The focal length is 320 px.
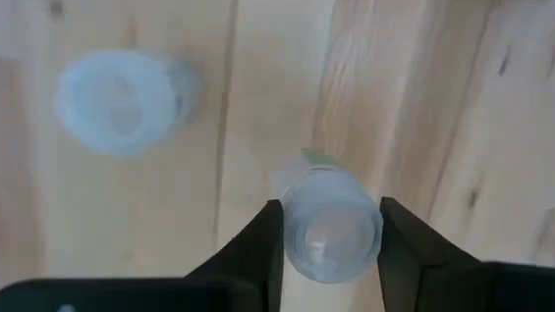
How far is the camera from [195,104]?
15.9 centimetres

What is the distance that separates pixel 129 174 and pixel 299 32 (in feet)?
0.363

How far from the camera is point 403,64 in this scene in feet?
0.523

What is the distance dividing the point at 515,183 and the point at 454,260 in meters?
0.157

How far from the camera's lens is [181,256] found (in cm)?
18.2

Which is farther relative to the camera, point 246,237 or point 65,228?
point 65,228

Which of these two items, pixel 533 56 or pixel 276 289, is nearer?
pixel 276 289

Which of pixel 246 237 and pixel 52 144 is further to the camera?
pixel 52 144

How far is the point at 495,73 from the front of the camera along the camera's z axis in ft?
0.536

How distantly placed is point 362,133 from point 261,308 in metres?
0.120

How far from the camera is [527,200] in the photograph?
0.611 feet

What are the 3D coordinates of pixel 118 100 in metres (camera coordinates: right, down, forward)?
(-0.048, -0.017, 0.099)

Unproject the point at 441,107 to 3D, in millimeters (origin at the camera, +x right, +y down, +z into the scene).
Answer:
(87, -26, 167)

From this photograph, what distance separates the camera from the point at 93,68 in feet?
0.320

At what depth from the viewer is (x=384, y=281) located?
0.077m

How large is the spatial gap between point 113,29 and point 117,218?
9.5 cm

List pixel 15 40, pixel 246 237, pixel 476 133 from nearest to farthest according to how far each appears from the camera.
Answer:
pixel 246 237 → pixel 15 40 → pixel 476 133

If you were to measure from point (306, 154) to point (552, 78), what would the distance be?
0.451 feet

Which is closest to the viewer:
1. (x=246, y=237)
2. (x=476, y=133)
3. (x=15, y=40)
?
(x=246, y=237)

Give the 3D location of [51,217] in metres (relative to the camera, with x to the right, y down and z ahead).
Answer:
(-0.119, 0.032, 0.171)

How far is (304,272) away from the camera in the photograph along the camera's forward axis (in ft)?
0.306

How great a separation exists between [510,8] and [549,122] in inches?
2.66

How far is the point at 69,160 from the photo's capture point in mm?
163
